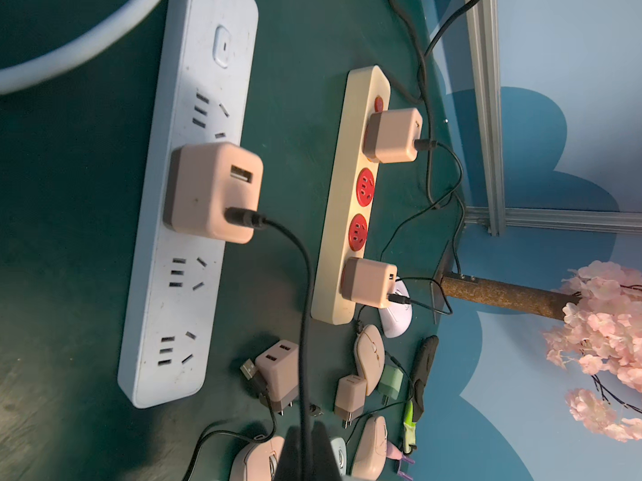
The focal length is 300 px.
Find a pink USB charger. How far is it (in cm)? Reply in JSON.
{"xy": [213, 192], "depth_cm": 13.0}
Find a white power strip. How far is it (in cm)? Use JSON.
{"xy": [183, 292], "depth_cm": 17.2}
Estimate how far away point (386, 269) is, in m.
0.274
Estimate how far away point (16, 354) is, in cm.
13.8
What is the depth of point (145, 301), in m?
0.156
